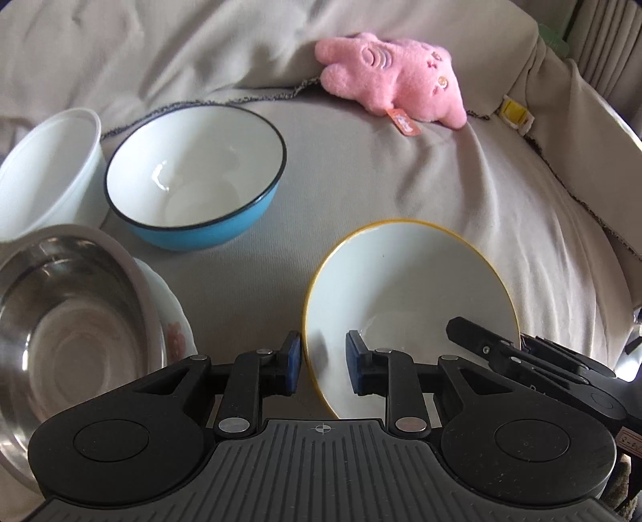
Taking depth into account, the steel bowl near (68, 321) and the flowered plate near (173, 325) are 10 cm apart.
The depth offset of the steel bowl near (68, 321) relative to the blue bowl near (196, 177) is -10 cm.
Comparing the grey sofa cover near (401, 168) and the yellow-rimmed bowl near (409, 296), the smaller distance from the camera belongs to the yellow-rimmed bowl.
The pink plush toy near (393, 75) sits 34 cm from the camera.
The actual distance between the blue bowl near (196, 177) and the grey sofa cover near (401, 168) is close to 22 cm.
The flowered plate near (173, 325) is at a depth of 16 cm.
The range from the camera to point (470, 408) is 6 cm.
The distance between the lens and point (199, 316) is 21 cm.
